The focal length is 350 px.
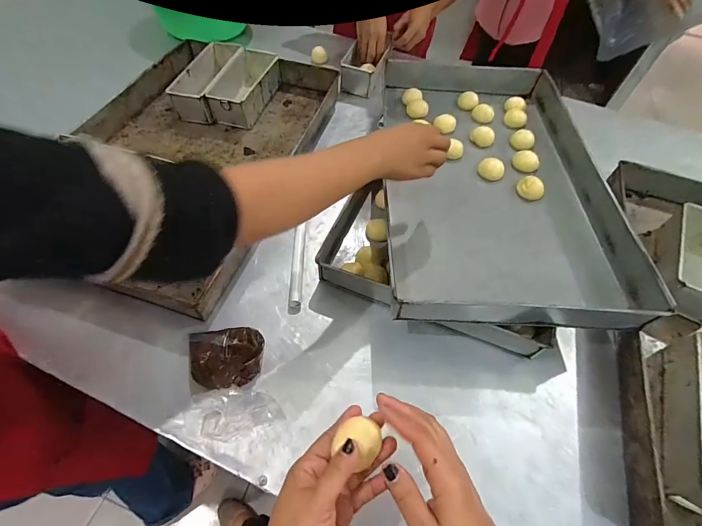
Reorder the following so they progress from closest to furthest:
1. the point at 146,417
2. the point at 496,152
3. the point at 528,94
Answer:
the point at 146,417
the point at 496,152
the point at 528,94

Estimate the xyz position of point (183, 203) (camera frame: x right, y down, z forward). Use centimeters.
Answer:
(-27.9, -9.9, 58.8)

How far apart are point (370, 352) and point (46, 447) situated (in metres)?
0.518

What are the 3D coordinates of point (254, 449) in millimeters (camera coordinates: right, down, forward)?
(-123, 238, 451)

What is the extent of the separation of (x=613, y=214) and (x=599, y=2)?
1777 millimetres

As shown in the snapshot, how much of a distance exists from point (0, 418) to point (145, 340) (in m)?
0.197

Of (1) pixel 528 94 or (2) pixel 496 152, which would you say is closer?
(2) pixel 496 152

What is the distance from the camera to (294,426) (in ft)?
1.518

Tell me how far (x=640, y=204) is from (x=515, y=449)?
2.009 feet

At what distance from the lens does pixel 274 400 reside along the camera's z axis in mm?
476

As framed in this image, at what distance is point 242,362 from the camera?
0.462 meters

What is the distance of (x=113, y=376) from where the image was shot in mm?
496

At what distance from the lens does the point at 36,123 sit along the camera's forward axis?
35.94 inches

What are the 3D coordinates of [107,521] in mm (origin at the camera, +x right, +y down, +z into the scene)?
(-760, 806, 1104)

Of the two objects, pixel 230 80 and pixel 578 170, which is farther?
pixel 230 80

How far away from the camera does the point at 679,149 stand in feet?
2.795

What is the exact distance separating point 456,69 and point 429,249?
1.829 ft

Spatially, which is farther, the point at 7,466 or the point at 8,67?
the point at 8,67

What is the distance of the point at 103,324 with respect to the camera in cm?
54.1

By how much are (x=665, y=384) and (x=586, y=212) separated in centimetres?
29.4

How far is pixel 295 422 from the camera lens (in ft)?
1.525

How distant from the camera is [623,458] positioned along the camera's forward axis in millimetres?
470

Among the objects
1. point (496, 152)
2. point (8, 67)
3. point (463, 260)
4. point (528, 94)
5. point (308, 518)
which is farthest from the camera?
point (8, 67)
